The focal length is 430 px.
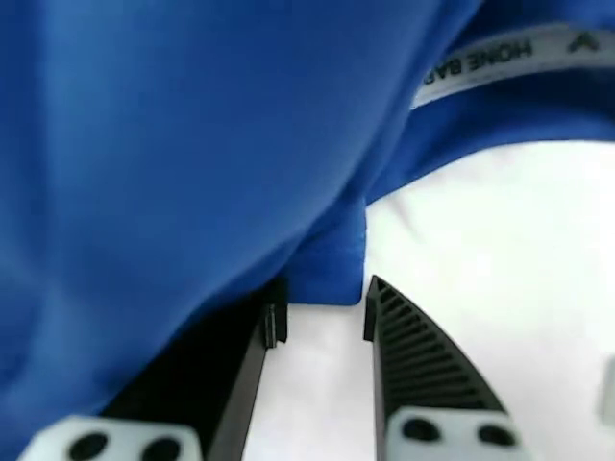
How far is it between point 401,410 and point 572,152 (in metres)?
0.09

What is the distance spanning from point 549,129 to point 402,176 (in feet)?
0.14

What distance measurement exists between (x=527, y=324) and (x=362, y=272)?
5.3 cm

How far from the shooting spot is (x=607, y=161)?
0.12m

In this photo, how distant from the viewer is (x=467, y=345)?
0.14 metres

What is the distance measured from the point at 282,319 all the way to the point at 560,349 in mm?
87

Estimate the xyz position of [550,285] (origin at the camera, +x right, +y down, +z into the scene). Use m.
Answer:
(0.072, 0.016, 0.129)

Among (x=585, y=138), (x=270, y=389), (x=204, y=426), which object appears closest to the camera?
(x=204, y=426)

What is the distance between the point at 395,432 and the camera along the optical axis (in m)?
0.07

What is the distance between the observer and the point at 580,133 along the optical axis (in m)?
0.12

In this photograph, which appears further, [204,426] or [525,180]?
[525,180]

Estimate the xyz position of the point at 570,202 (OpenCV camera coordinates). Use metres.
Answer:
(0.074, -0.008, 0.123)

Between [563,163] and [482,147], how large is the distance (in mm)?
22

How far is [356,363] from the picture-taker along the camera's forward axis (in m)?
0.14

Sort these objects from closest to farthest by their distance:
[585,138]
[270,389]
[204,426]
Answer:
[204,426]
[585,138]
[270,389]

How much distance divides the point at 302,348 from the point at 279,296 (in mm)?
25

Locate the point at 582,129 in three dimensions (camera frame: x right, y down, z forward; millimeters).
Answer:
(76, -28, 120)

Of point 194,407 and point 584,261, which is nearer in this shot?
point 194,407

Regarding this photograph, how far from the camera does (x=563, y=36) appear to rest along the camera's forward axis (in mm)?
114

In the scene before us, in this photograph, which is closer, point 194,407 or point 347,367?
point 194,407

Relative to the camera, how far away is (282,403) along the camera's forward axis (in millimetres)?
144

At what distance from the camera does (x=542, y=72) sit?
119 mm

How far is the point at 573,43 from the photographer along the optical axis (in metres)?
0.11
